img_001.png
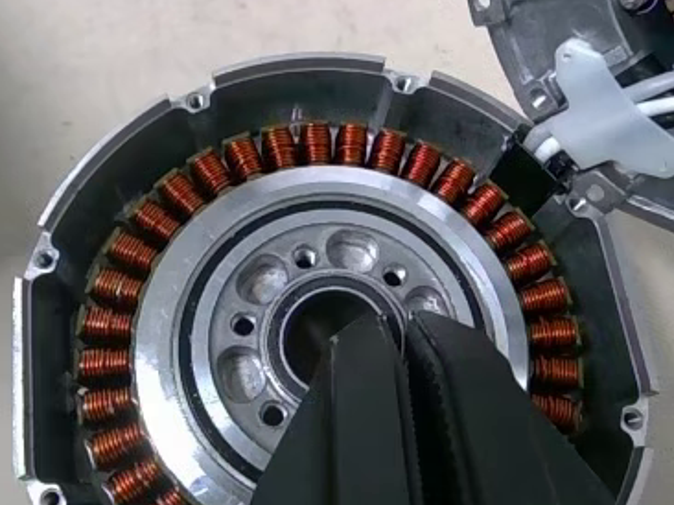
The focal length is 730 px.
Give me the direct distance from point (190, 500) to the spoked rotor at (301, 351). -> 26 millimetres
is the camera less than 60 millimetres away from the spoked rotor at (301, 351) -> no
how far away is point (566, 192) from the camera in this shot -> 116 millimetres
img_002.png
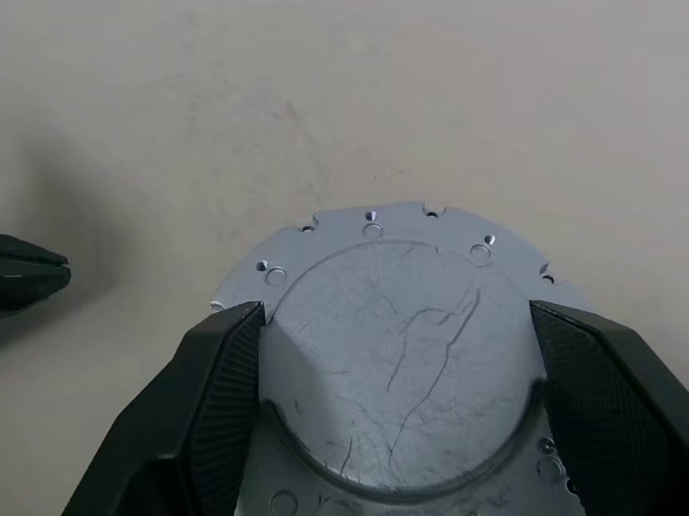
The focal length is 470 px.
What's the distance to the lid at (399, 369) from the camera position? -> 91 millimetres
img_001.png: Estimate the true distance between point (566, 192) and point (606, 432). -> 37 millimetres
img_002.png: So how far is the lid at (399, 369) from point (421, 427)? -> 11 millimetres
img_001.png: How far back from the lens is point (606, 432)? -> 106 millimetres
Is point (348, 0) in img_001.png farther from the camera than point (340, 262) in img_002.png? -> yes
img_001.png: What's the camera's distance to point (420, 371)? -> 82 millimetres
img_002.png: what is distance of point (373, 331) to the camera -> 95 millimetres
